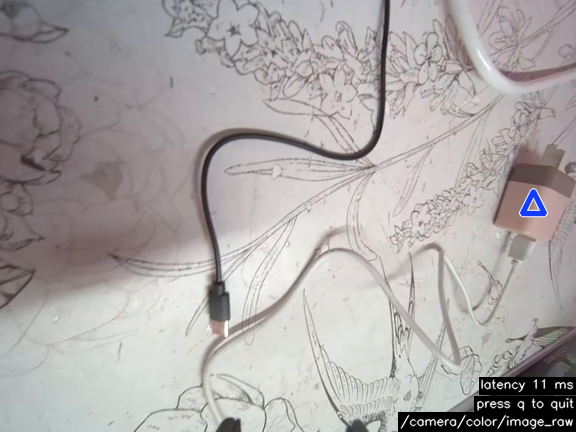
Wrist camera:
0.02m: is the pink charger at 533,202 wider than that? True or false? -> true
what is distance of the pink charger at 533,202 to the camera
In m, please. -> 0.223m
